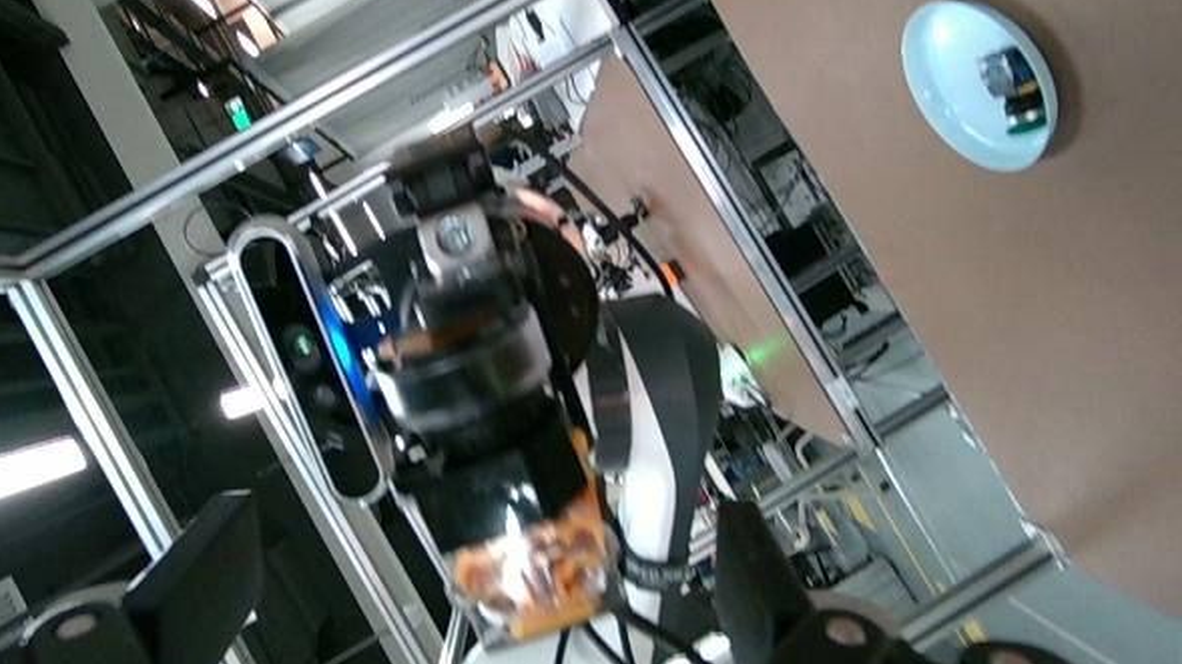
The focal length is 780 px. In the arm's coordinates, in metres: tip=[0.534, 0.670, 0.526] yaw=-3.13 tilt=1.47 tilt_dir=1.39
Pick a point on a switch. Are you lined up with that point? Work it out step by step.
Switch: pixel (536, 584)
Spot straight below the gripper: right of the image
Gap right in the image: about 0.042 m, after correcting for the viewing angle (in raw pixels, the point is left of the landing spot)
Gap up in the image: about -0.086 m
Image right, in the arm's axes = (cos(yaw), sin(yaw)) = (cos(-3.13), sin(-3.13)) = (-1.000, -0.012)
Image up, in the arm's axes = (-sin(yaw), cos(yaw)) = (0.012, -1.000)
Move = gap right * image right + gap up * image up = 0.042 * (-1.000, -0.012) + (-0.086) * (0.012, -1.000) = (-0.043, 0.085) m
Goal = tip + move = (0.534, 0.670) + (-0.043, 0.085) = (0.491, 0.755) m
Distance to move = sqrt((-0.043)^2 + 0.085^2) = 0.095 m
Lined up (within 0.02 m)? 0.095 >= 0.02, so no
